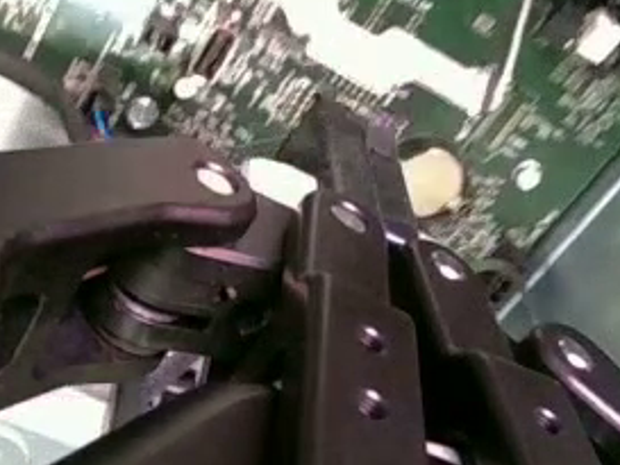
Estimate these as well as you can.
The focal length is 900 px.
- Estimate the camera's range to point [446, 443].
- Roughly 0.102 m.
- Tell me how far it is between point [564, 48] and point [262, 100].
- 0.075 m or so.
- If I drew a straight line from point [146, 436] to point [555, 32], how long would it be?
- I'd say 0.154 m.
- At what distance from the camera does point [555, 32] appear?
- Maybe 0.200 m.
- From where the camera sits, does point [262, 100] lie nearer than point [146, 436]? Yes or no?
- no
- Camera distance of point [212, 305]?
- Point [212, 305] sits about 0.113 m away.
- Looking at this photo, what's the depth of point [564, 48]?
- Somewhere near 0.221 m.
